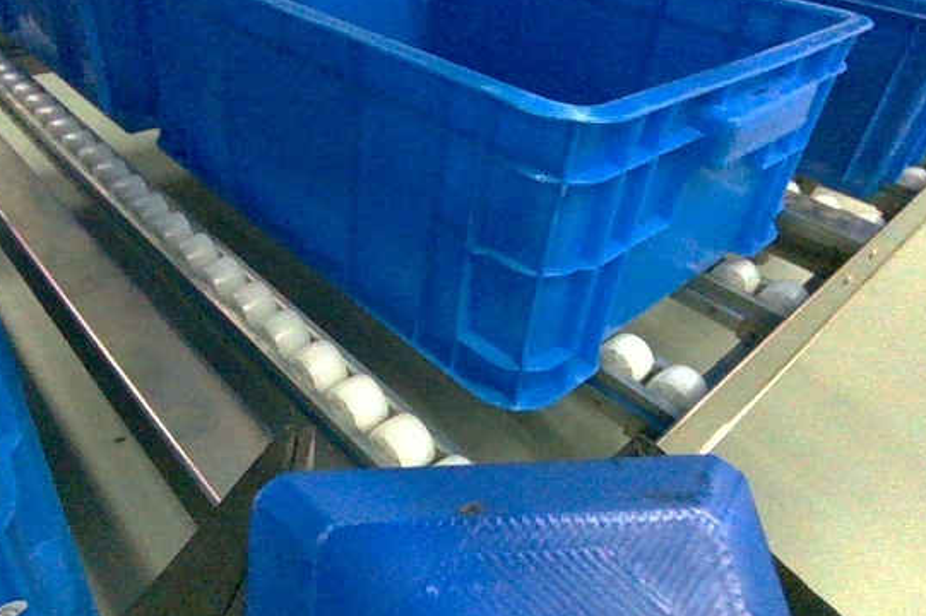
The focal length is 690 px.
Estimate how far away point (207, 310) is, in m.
0.460
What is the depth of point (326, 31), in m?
0.353
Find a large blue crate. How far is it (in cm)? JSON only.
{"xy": [498, 132], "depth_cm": 29.2}
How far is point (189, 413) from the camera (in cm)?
33.2
